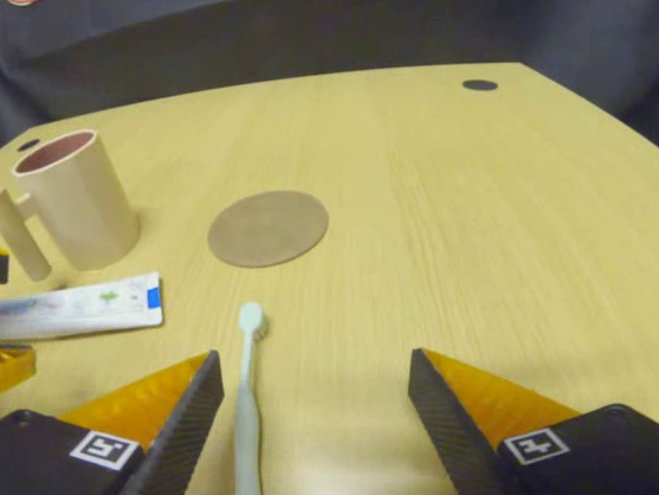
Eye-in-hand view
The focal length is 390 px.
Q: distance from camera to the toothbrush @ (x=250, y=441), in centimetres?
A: 14.4
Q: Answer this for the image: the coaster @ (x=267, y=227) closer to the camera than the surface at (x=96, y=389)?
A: Nope
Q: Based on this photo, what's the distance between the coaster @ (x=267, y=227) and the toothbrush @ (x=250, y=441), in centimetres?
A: 17.2
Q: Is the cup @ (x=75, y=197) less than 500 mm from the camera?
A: Yep
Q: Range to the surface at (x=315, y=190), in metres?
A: 0.309
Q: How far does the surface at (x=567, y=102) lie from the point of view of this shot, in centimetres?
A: 40.1
